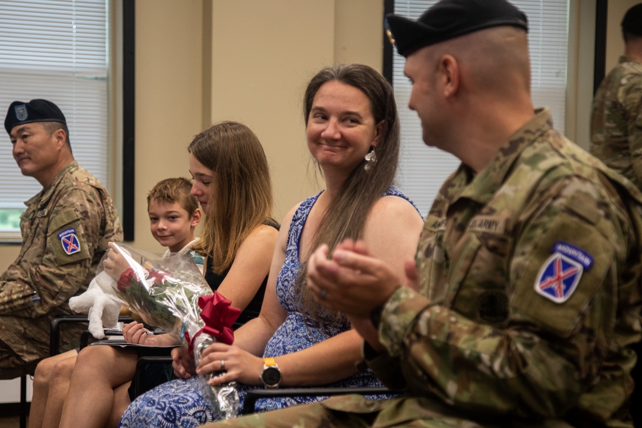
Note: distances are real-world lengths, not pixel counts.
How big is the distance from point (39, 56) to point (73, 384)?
10.1 ft

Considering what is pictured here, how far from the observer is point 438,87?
4.18 ft

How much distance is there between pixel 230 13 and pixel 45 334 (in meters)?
2.30

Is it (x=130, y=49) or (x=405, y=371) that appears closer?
(x=405, y=371)

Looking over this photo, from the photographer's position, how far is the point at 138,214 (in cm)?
486

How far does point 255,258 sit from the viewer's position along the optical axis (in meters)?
2.44

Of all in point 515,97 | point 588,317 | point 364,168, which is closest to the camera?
point 588,317

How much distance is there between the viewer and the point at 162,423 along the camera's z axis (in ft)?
6.19

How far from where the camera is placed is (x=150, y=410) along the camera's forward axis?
6.25ft

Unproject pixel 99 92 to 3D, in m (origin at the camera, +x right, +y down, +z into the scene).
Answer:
(-1.51, -0.83, 4.96)

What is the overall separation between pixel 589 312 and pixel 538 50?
16.3ft

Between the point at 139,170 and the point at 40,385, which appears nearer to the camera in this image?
the point at 40,385

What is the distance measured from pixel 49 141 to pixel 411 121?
2.63 meters

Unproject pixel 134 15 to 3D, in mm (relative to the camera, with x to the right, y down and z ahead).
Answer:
(-1228, -1311, 4789)

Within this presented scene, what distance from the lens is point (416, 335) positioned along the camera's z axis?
112 cm

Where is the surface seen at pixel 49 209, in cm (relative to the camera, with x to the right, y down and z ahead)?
(-134, -2, 358)

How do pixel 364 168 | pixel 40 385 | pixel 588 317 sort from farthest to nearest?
pixel 40 385 → pixel 364 168 → pixel 588 317

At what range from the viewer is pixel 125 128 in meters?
4.82

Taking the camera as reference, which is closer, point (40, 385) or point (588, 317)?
point (588, 317)

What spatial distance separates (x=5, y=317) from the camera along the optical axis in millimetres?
3477

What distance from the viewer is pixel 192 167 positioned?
8.77ft

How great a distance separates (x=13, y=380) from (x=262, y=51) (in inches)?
99.4

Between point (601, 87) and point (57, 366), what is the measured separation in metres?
2.40
